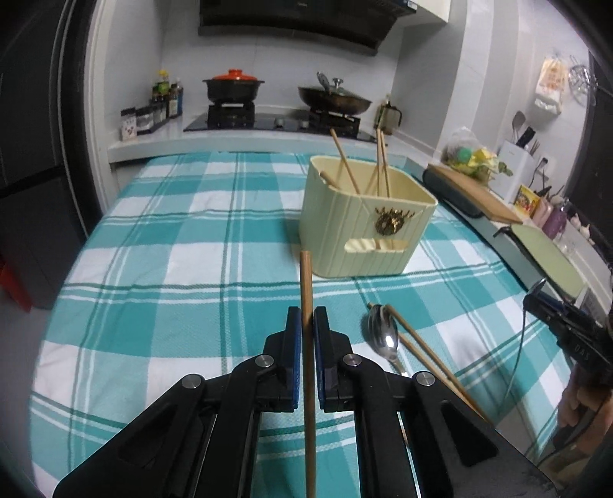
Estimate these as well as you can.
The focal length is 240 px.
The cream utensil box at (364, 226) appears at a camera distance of 26.4 cm.
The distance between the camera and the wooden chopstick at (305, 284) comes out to 13.3 cm.
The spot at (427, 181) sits 65.5 cm from the camera.
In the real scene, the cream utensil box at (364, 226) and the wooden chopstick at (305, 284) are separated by 15.6 cm, point to point.
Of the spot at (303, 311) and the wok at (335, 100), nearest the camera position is the spot at (303, 311).
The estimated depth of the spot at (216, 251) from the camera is 31.6 cm.
